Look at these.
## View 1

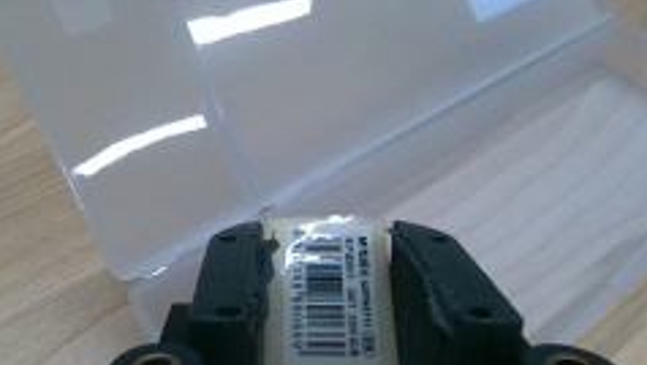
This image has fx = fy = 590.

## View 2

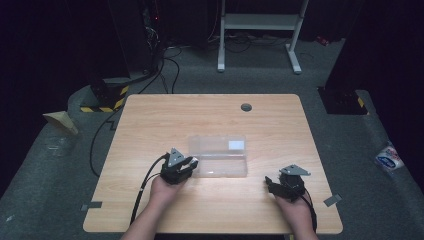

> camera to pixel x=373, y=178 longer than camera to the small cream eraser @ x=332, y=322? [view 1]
yes
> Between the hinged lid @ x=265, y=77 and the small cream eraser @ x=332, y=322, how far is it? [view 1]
My estimate is 8.4 centimeters.
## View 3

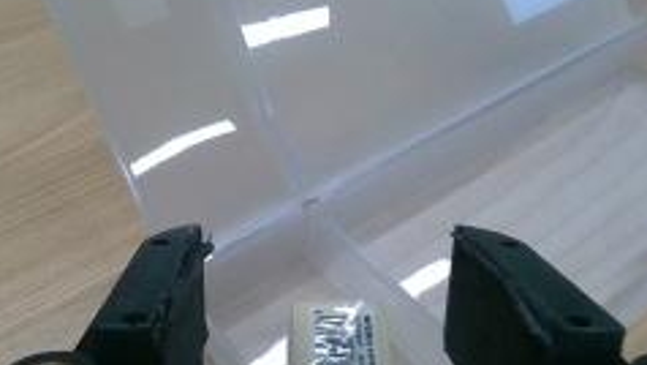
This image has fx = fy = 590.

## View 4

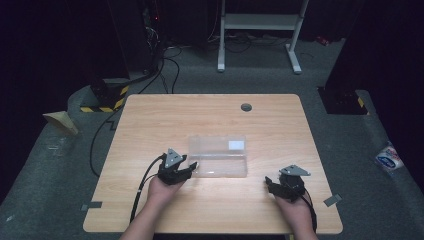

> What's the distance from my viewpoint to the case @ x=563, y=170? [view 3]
It's 21.0 centimeters away.
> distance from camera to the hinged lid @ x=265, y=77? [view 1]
I'd estimate 15.9 centimeters.
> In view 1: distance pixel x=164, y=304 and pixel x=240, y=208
I get 3.1 centimeters.
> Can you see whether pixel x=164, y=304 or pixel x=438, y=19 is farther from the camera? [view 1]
It's pixel x=438, y=19.
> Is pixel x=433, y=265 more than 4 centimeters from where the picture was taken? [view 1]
yes
